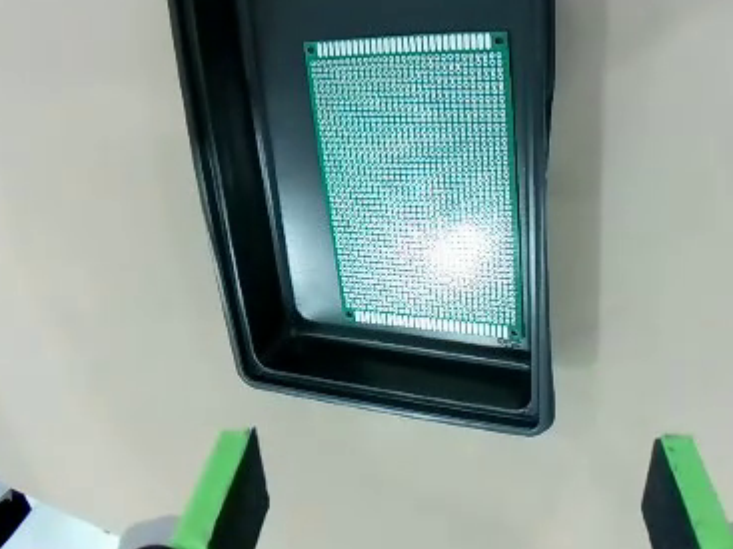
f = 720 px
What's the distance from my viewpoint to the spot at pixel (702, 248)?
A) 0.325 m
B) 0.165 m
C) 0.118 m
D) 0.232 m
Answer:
D
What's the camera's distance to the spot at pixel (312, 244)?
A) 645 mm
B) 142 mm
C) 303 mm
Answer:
C
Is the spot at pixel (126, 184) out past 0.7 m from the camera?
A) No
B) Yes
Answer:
A
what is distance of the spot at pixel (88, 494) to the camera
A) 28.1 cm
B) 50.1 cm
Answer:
B
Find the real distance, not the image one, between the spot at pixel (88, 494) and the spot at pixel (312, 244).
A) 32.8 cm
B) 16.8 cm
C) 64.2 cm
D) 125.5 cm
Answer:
A
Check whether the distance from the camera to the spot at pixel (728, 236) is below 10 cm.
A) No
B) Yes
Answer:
A
